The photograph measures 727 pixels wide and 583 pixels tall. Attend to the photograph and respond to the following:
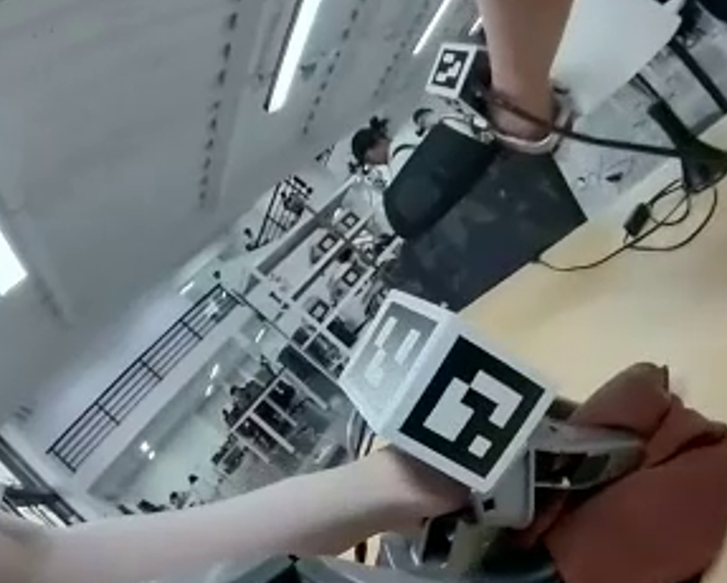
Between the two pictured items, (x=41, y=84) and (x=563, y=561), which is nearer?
(x=563, y=561)

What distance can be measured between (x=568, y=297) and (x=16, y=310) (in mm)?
3266

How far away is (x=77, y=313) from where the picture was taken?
289.8cm

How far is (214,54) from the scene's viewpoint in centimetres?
253.9

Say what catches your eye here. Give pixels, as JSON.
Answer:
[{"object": "cloth", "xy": [657, 482]}]

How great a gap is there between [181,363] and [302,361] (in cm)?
125.2

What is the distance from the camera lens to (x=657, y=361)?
14.08 inches

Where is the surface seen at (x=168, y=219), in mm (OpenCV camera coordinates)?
(-1863, -766, 3471)

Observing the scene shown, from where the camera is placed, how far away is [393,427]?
165mm

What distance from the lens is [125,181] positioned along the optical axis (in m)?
2.583

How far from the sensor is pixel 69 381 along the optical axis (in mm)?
3087

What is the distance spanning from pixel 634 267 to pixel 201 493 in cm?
378.2

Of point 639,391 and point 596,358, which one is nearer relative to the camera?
point 639,391

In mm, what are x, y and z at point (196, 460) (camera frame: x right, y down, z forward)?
(-1625, 1617, 3236)

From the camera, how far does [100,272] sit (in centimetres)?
293.6

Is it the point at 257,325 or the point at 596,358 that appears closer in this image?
the point at 596,358

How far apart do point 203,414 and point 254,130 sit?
284.7 centimetres

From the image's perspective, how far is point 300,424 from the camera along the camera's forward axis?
362.3cm
